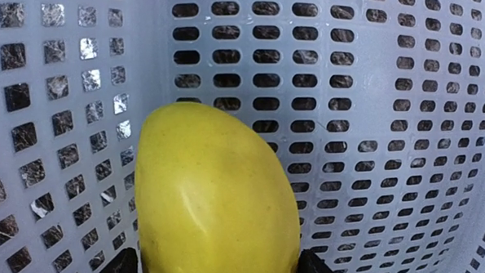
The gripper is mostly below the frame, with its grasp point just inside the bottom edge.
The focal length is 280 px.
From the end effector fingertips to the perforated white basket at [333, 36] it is 10 centimetres.
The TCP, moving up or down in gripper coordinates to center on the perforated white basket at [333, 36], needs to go 7 centimetres up.
